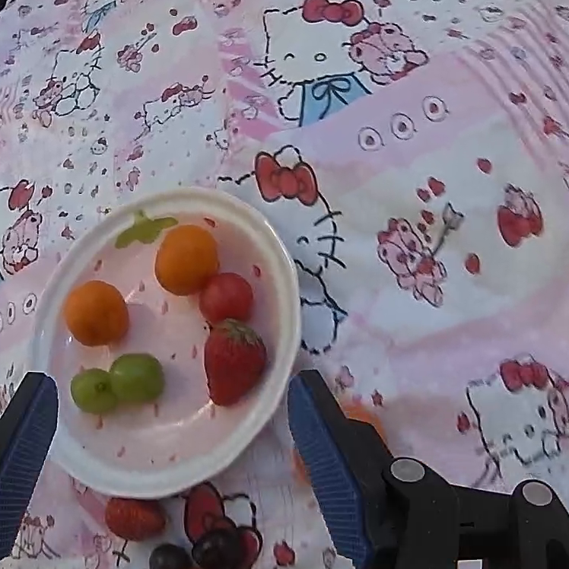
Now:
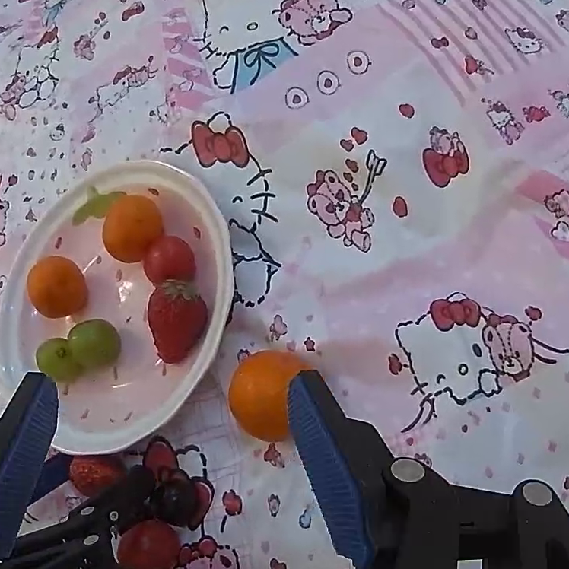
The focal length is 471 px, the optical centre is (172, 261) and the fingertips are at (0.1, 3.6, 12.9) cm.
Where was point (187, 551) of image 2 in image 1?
out of view
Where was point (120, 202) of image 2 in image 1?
[172, 230]
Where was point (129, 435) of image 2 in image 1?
[173, 479]
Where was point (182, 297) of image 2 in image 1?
[244, 341]
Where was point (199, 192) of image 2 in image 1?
[262, 228]
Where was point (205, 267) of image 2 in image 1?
[266, 309]
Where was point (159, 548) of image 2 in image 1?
out of view
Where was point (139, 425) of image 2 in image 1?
[184, 469]
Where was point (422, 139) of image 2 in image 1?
[498, 196]
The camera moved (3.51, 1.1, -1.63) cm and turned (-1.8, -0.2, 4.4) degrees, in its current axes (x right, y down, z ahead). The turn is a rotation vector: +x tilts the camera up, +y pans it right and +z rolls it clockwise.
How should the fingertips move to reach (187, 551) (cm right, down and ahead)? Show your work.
In image 1: out of view, so can't triangulate
Estimated depth ≈ 21.1 cm
Right of the camera ≈ 0.8 cm
Down from the camera ≈ 15.1 cm
Offset = (right, down, depth) - fingertips = (0.8, 15.1, 21.1) - (0.1, 3.6, 12.9) = (0.7, 11.5, 8.2) cm
Between the fingers? no
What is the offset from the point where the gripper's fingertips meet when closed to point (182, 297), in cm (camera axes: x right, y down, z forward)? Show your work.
In image 1: (244, 341)
Lens distortion: small
With the camera's turn undone = (244, 341) rotated by (1.8, 0.2, -4.4) degrees = (251, 320)
Disparity in x = 251 - 182 = 69 px
Pixels from centre = 251 - 172 = 79 px
Depth = (focal length · move right - pixels from centre · move ahead) / disparity = (471 · 3.51 - 79 · (-1.63)) / 69 = (1653.21 - (-128.77)) / 69 = 1781.98 / 69 = 25.8 cm
Right of the camera = (x - centre x) · depth / focal length = (182 - 172) · 25.8 / 471 = 0.5 cm
Down from the camera = (y - centre y) · depth / focal length = (297 - 261) · 25.8 / 471 = 2.0 cm
Offset = (right, down, depth) - fingertips = (0.5, 2.0, 25.8) - (0.1, 3.6, 12.9) = (0.4, -1.6, 12.9) cm
Between the fingers? no
